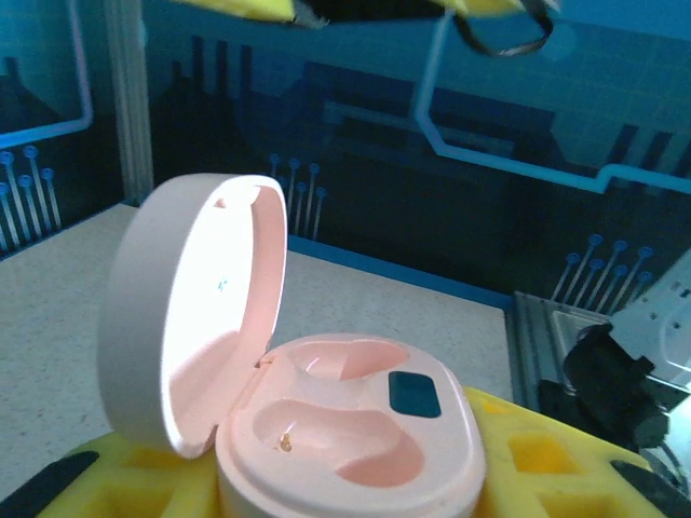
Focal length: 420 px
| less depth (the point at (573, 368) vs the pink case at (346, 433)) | The pink case at (346, 433) |
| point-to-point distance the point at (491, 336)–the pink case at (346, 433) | 23.1 in |
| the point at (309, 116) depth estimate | 26.7 in |
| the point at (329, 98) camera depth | 25.9 in |
